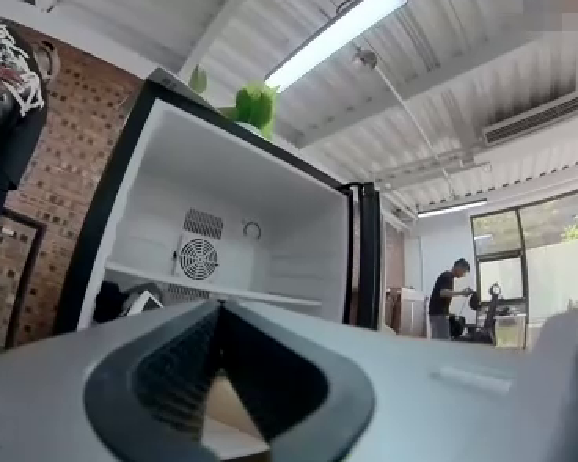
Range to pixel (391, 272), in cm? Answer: 414.3 centimetres
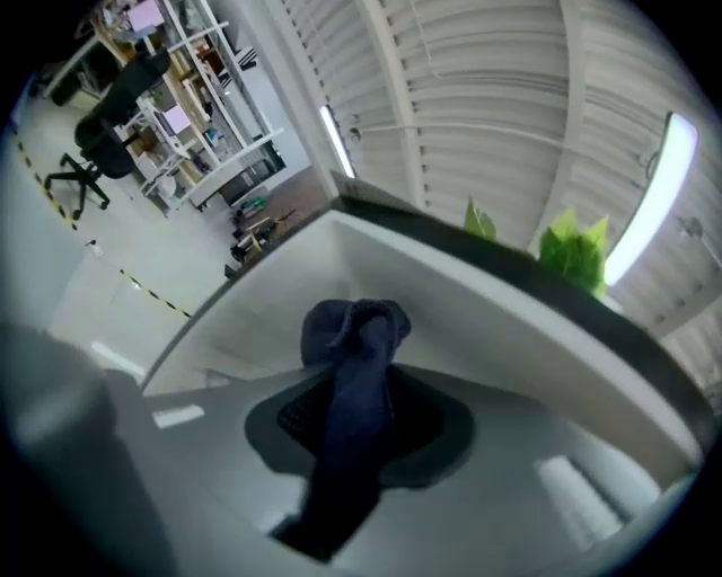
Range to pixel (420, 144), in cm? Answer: 156.3 centimetres
